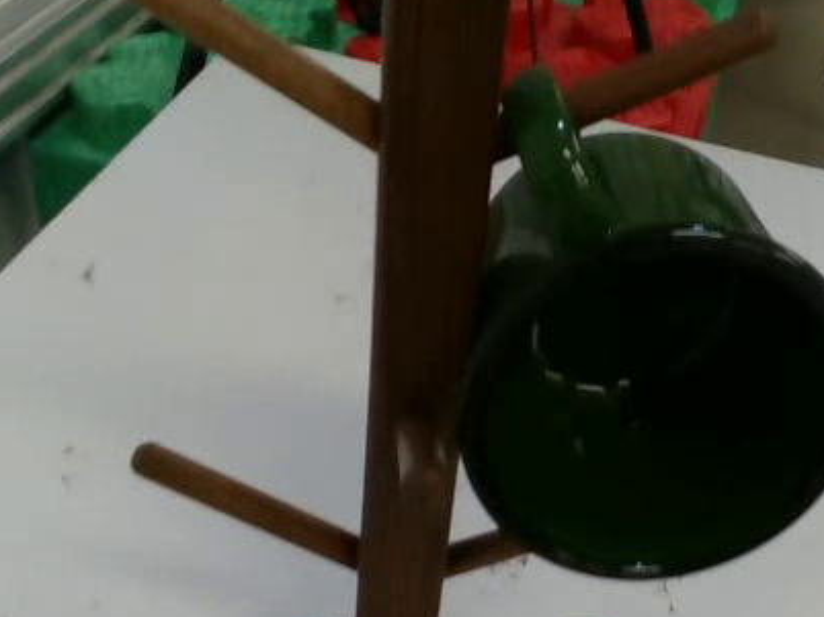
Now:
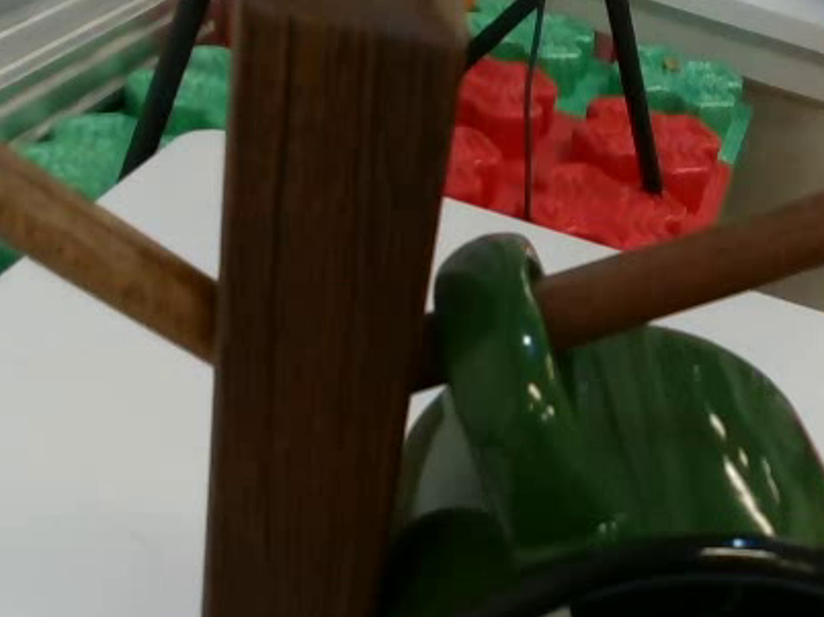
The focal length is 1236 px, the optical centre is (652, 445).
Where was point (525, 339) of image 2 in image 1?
[559, 123]
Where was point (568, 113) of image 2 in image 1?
[566, 3]
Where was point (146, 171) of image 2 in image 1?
[200, 79]
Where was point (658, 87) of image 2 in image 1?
out of view
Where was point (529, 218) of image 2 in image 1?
hidden
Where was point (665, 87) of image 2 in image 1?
out of view
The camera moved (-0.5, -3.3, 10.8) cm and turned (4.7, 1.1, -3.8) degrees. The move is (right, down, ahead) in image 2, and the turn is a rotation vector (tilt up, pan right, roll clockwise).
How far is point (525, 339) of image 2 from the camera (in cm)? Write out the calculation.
In image 1: (559, 123)
Lens distortion: small
Corrected for the turn = (559, 123) rotated by (-4.7, -1.1, 3.8) degrees = (555, 223)
Disparity in y = 223 - 339 = -116 px
Pixels from centre = 223 - 445 = -222 px
Depth = (focal length · move down - pixels from centre · move ahead) / disparity = (1236 · (-3.3) - (-222) · 10.8) / (-116) = (-4078.8 - (-2397.6)) / (-116) = -1681.2 / (-116) = 14.5 cm
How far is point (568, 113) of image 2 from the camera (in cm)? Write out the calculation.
In image 1: (566, 3)
Lens distortion: small
Corrected for the turn = (566, 3) rotated by (-4.7, -1.1, 3.8) degrees = (570, 108)
Disparity in y = 108 - 113 = -5 px, too small to triangulate
Depth by eye ≈ 117.4 cm
